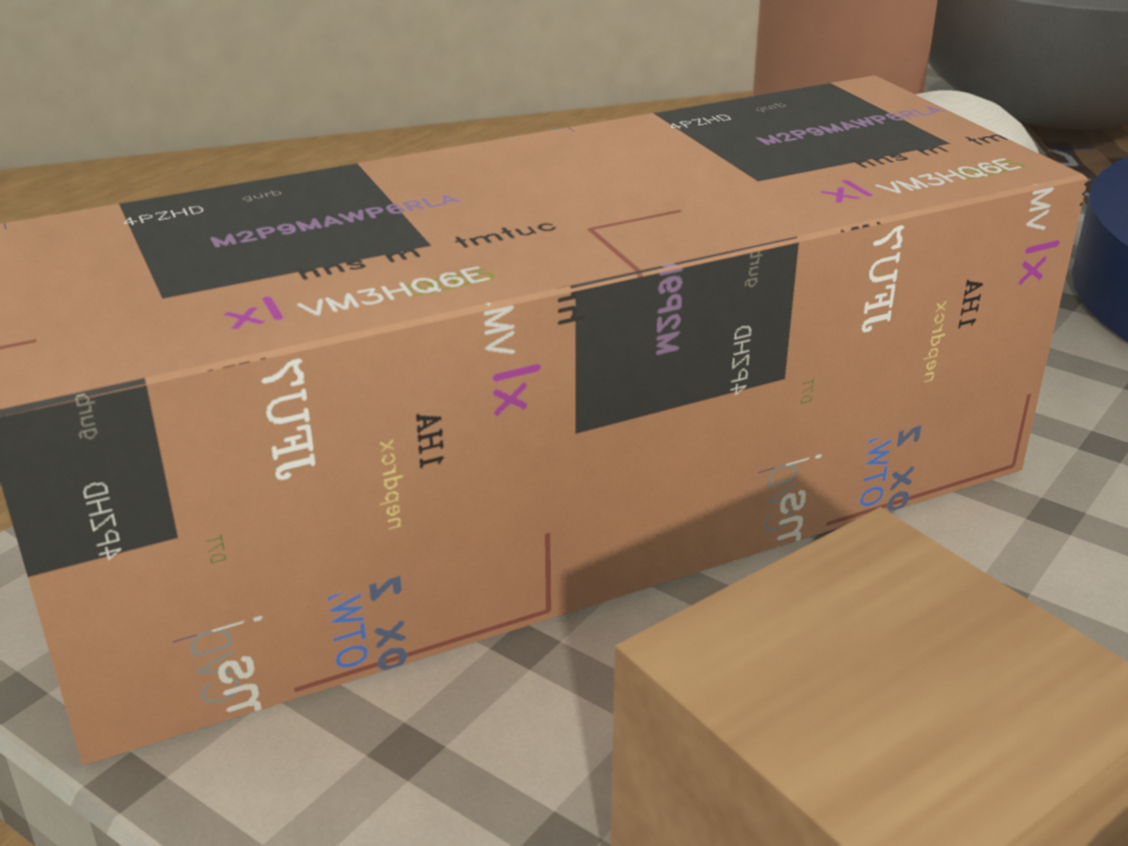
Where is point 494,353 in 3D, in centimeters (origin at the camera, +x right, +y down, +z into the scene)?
(-1.2, -1.2, 22.0)

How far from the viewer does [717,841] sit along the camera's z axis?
0.560ft

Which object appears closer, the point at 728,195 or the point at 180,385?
the point at 180,385

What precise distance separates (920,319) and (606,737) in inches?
4.04

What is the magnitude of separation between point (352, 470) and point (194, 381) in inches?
1.28

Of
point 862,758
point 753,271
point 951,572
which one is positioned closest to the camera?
point 862,758

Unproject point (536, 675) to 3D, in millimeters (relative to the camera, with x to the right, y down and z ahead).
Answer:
(-5, 47, 245)

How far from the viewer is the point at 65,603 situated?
20.8 cm

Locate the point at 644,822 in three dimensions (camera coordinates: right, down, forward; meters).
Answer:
(0.011, 0.057, 0.186)

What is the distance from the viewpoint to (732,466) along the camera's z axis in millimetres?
258

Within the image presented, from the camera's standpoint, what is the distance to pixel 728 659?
0.569ft

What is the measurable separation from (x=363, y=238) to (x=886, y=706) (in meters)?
0.125

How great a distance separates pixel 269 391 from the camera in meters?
0.205

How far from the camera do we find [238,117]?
2812 millimetres

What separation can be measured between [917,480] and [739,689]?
13.0cm

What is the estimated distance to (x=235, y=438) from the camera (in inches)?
8.14

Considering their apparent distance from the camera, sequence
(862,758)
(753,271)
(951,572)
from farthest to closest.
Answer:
(753,271) > (951,572) > (862,758)

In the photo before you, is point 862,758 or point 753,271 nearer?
point 862,758

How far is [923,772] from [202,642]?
12.4cm

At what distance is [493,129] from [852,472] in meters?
2.730

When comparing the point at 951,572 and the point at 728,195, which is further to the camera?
the point at 728,195

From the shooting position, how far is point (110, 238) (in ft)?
0.778

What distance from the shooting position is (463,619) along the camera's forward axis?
0.811 feet
